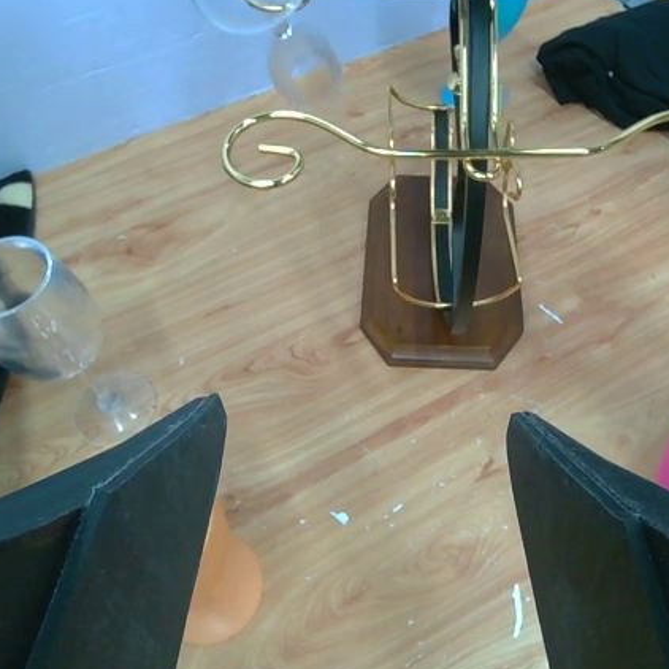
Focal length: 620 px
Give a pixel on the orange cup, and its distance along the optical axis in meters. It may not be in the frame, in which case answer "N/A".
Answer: column 221, row 582, 0.43 meters
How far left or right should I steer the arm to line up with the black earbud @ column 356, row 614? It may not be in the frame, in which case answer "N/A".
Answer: N/A
